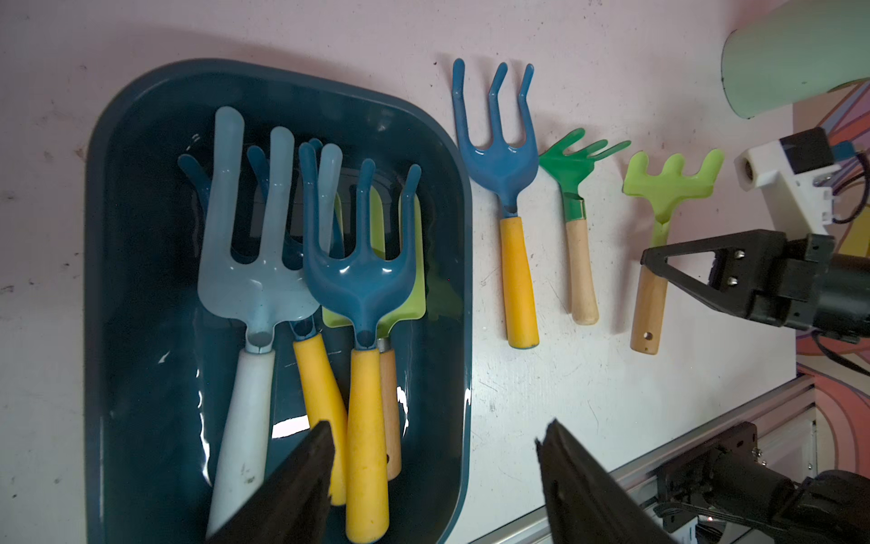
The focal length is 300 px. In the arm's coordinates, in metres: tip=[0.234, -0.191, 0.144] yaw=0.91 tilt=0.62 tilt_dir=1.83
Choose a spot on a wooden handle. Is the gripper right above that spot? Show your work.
Wooden handle: pixel (584, 307)
Going straight down, the gripper lands at: (370, 357)
Offset right in the picture ≈ 0.191 m
Offset up in the picture ≈ 0.020 m
Picture right, in the arm's axes = (cos(yaw), sin(yaw)) = (cos(0.91), sin(0.91)) = (0.614, 0.790)
Picture up, in the arm's axes = (-sin(yaw), cos(yaw)) = (-0.790, 0.614)
Move = offset right · picture right + offset up · picture up = 0.191 · (0.614, 0.790) + 0.020 · (-0.790, 0.614) = (0.101, 0.163) m
Goal = tip + move = (0.234, -0.191) + (0.101, 0.163) = (0.335, -0.028) m
Length of the move = √(0.101² + 0.163²) = 0.192 m
Lined up (within 0.02 m)? 0.192 ≥ 0.02, so no
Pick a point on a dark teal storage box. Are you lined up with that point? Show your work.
Dark teal storage box: pixel (161, 352)
Going straight down, the gripper lands at: (370, 357)
Offset right in the picture ≈ -0.110 m
Offset up in the picture ≈ 0.008 m
Picture right, in the arm's axes = (cos(yaw), sin(yaw)) = (cos(0.91), sin(0.91)) = (0.614, 0.790)
Picture up, in the arm's axes = (-sin(yaw), cos(yaw)) = (-0.790, 0.614)
Move = offset right · picture right + offset up · picture up = -0.110 · (0.614, 0.790) + 0.008 · (-0.790, 0.614) = (-0.074, -0.082) m
Goal = tip + move = (0.234, -0.191) + (-0.074, -0.082) = (0.160, -0.273) m
Length of the move = √((-0.074)² + (-0.082)²) = 0.110 m
Lined up (within 0.02 m)? 0.110 ≥ 0.02, so no
